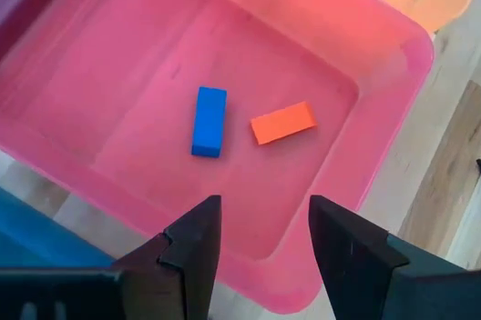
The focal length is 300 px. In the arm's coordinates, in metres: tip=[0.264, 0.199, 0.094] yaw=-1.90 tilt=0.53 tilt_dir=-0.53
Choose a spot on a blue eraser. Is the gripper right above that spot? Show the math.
Blue eraser: at (209, 116)
Spot straight below the gripper: (241, 209)
Error right in the picture ≈ -0.023 m
Error up in the picture ≈ 0.065 m
Picture right, in the arm's axes = (cos(yaw), sin(yaw)) = (cos(-1.90), sin(-1.90)) = (-0.323, -0.946)
Picture up, in the arm's axes = (-sin(yaw), cos(yaw)) = (0.946, -0.323)
Move = error right * picture right + error up * picture up = -0.023 * (-0.323, -0.946) + 0.065 * (0.946, -0.323) = (0.069, 0.001) m
Goal = tip + move = (0.264, 0.199) + (0.069, 0.001) = (0.333, 0.200) m
Length of the move = sqrt(0.069^2 + 0.001^2) = 0.069 m
Lined up (within 0.02 m)? 0.069 >= 0.02, so no
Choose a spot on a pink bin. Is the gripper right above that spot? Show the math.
Pink bin: at (82, 66)
Spot straight below the gripper: (241, 209)
Error right in the picture ≈ -0.117 m
Error up in the picture ≈ 0.103 m
Picture right, in the arm's axes = (cos(yaw), sin(yaw)) = (cos(-1.90), sin(-1.90)) = (-0.323, -0.946)
Picture up, in the arm's axes = (-sin(yaw), cos(yaw)) = (0.946, -0.323)
Move = error right * picture right + error up * picture up = -0.117 * (-0.323, -0.946) + 0.103 * (0.946, -0.323) = (0.135, 0.077) m
Goal = tip + move = (0.264, 0.199) + (0.135, 0.077) = (0.399, 0.276) m
Length of the move = sqrt(0.135^2 + 0.077^2) = 0.155 m
Lined up (within 0.02 m)? 0.155 >= 0.02, so no
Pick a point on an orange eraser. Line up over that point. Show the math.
Orange eraser: at (287, 121)
Spot straight below the gripper: (241, 209)
Error right in the picture ≈ 0.033 m
Error up in the picture ≈ 0.064 m
Picture right, in the arm's axes = (cos(yaw), sin(yaw)) = (cos(-1.90), sin(-1.90)) = (-0.323, -0.946)
Picture up, in the arm's axes = (-sin(yaw), cos(yaw)) = (0.946, -0.323)
Move = error right * picture right + error up * picture up = 0.033 * (-0.323, -0.946) + 0.064 * (0.946, -0.323) = (0.050, -0.052) m
Goal = tip + move = (0.264, 0.199) + (0.050, -0.052) = (0.314, 0.147) m
Length of the move = sqrt(0.050^2 + (-0.052)^2) = 0.072 m
Already lined up (within 0.02 m)? 0.072 >= 0.02, so no
